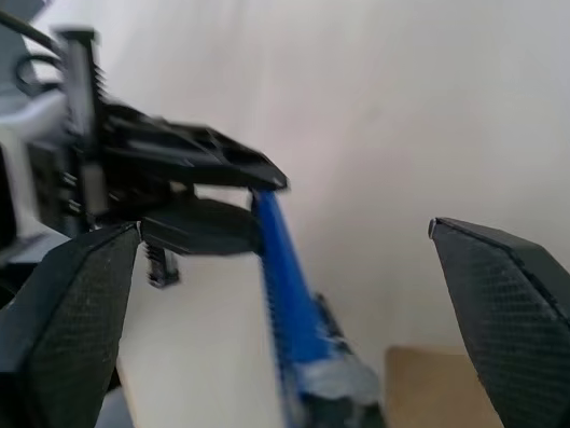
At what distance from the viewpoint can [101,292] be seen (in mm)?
76

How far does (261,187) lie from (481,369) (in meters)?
0.079

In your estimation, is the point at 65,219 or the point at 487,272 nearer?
the point at 487,272

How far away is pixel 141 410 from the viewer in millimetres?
239

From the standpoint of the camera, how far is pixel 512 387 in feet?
0.241

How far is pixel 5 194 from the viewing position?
0.484 feet

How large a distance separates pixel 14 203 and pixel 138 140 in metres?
0.053

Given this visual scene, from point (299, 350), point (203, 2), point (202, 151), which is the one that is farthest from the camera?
point (203, 2)

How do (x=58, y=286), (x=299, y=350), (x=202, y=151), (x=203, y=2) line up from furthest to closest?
1. (x=203, y=2)
2. (x=202, y=151)
3. (x=299, y=350)
4. (x=58, y=286)

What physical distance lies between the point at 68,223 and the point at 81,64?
57 millimetres

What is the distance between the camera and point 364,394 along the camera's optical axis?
75mm

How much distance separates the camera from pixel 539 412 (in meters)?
0.067

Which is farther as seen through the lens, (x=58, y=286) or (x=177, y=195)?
(x=177, y=195)

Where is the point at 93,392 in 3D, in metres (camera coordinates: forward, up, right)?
(0.072, -0.031, -0.033)

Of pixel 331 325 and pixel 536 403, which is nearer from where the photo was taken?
pixel 536 403

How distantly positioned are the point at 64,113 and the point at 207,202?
0.208ft

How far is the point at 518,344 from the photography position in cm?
7.1

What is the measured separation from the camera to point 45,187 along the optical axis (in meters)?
0.149

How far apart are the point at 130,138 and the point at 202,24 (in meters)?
0.197

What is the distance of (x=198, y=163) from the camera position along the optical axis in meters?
0.136

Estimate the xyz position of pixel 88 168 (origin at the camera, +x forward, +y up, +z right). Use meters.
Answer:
(0.144, 0.016, -0.068)

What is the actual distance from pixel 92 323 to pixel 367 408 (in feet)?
0.160

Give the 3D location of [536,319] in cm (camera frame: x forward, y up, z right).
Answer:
(6.7, -1.6, 3.9)
